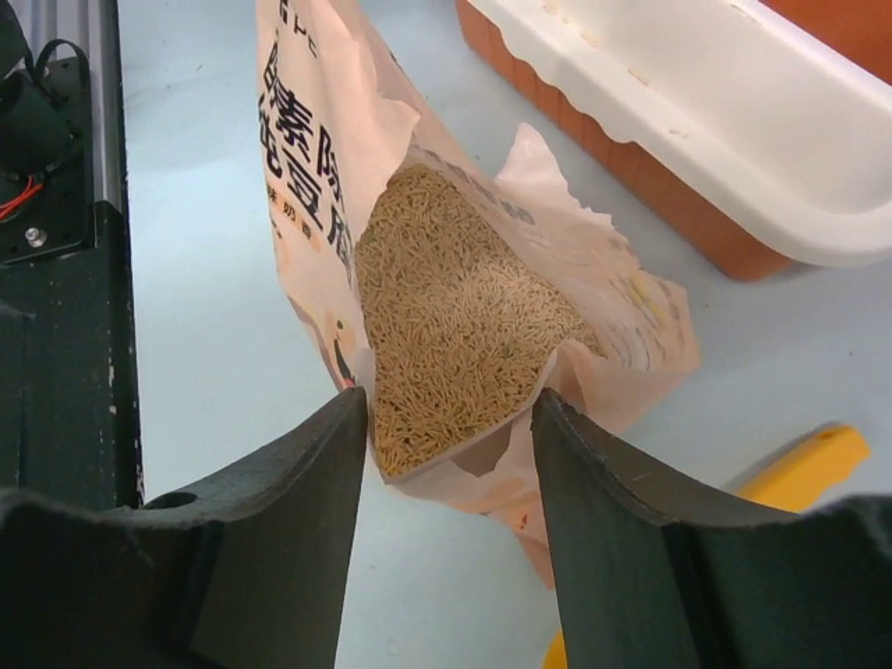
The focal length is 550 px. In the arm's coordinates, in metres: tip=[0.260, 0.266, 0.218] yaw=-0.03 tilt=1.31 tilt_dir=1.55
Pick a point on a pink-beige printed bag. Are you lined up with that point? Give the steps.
Pink-beige printed bag: pixel (344, 119)
Spot straight below the gripper: (458, 501)
Gap right in the image ≈ -0.024 m
Gap up in the image ≈ 0.053 m
Image right, in the arm's axes = (cos(yaw), sin(yaw)) = (cos(-0.03), sin(-0.03)) = (1.000, -0.030)
Image up, in the arm's axes = (-sin(yaw), cos(yaw)) = (0.030, 1.000)
Move = gap right × image right + gap up × image up = -0.024 × (1.000, -0.030) + 0.053 × (0.030, 1.000) = (-0.022, 0.054) m
Target = tip + move = (0.260, 0.266) + (-0.022, 0.054) = (0.238, 0.320) m
Distance to move = √((-0.022)² + 0.054²) = 0.058 m
Lined up (within 0.02 m)? 0.058 ≥ 0.02, so no
